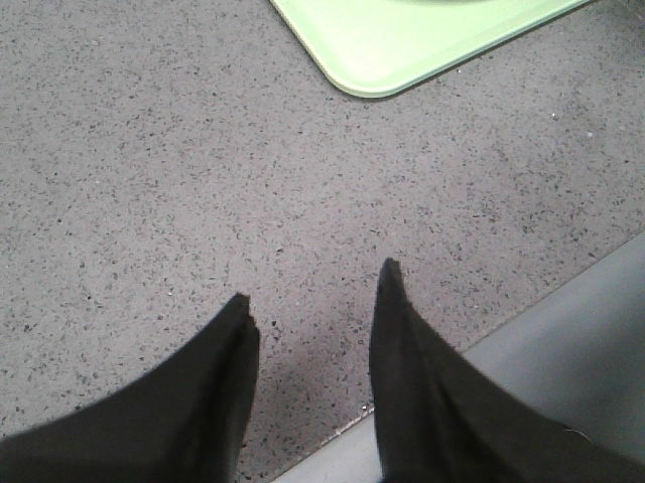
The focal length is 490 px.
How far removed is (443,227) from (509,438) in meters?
0.228

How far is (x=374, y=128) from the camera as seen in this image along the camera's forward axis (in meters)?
0.318

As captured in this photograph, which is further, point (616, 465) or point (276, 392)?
point (276, 392)

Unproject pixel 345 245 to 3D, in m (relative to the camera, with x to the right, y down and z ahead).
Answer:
(0.012, 0.015, 0.282)

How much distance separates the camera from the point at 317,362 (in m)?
0.253

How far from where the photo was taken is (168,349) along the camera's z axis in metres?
0.255

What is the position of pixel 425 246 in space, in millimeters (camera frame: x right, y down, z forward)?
(58, 15, 282)

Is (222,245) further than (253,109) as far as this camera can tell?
No

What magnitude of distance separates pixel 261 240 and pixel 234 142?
71 mm

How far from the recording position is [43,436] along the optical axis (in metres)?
0.062

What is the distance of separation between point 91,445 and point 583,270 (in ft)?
0.908

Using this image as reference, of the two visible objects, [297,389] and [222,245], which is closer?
[297,389]

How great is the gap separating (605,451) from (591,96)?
32.2 cm

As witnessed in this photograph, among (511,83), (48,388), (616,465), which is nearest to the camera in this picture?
(616,465)

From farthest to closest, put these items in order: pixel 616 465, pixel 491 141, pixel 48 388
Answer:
pixel 491 141 > pixel 48 388 > pixel 616 465

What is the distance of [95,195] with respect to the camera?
0.965 ft

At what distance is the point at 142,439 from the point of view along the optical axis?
63 mm

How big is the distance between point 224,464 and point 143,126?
10.63 inches

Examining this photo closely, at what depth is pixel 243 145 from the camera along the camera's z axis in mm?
311

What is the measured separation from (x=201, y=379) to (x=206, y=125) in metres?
0.260

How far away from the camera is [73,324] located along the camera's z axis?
0.854 ft

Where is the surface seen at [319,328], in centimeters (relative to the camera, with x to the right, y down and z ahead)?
(-0.2, 5.8, 26.1)

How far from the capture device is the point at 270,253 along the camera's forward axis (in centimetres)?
28.0
